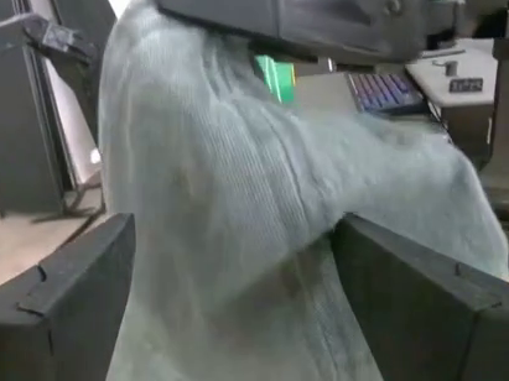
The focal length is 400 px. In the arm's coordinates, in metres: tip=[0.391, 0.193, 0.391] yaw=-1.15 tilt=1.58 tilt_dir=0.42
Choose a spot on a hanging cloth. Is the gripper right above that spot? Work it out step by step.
Hanging cloth: pixel (232, 220)
Spot straight below the gripper: (240, 225)
Error right in the picture: about -0.002 m
Error up in the picture: about -0.001 m
Picture right, in the arm's axes = (cos(yaw), sin(yaw)) = (cos(-1.15), sin(-1.15)) = (0.408, -0.913)
Picture up, in the arm's axes = (-sin(yaw), cos(yaw)) = (0.913, 0.408)
Move = error right * picture right + error up * picture up = -0.002 * (0.408, -0.913) + (-0.001) * (0.913, 0.408) = (-0.002, 0.001) m
New position = tip + move = (0.391, 0.193) + (-0.002, 0.001) = (0.389, 0.194) m
Distance to move = sqrt((-0.002)^2 + 0.001^2) = 0.002 m
Lined up (within 0.02 m)? 0.002 < 0.02, so yes
